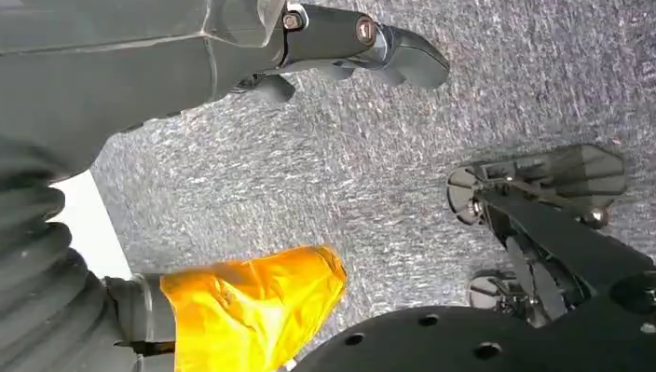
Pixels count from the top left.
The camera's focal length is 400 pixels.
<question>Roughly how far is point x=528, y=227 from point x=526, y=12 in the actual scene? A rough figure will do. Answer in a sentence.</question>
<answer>It's about 32 centimeters.</answer>
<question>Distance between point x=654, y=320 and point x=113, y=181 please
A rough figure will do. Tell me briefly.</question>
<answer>approx 121 centimeters</answer>
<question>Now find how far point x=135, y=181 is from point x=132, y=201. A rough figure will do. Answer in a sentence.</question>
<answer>I'd say 7 centimeters.</answer>
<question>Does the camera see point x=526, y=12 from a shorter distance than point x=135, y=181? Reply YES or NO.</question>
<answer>YES</answer>
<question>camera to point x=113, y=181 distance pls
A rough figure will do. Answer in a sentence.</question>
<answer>I'd say 113 centimeters.</answer>
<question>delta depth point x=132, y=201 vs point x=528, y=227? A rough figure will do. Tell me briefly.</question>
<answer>Something like 75 centimeters.</answer>
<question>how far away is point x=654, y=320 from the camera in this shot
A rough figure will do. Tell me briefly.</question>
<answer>Looks like 19 centimeters.</answer>
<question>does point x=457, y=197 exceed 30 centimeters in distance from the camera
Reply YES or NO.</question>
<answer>YES</answer>
